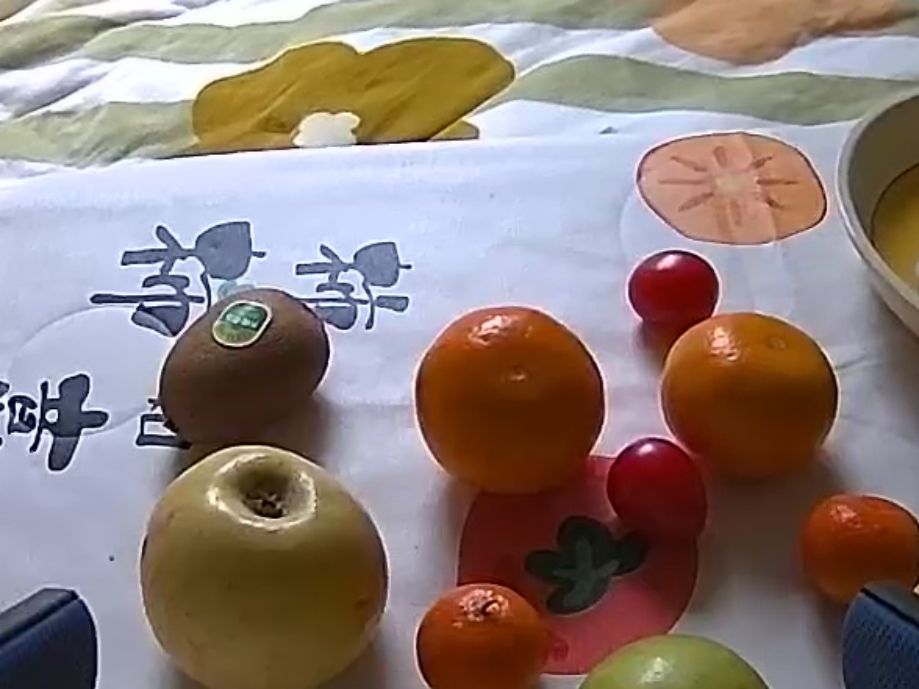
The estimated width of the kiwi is 6 cm.
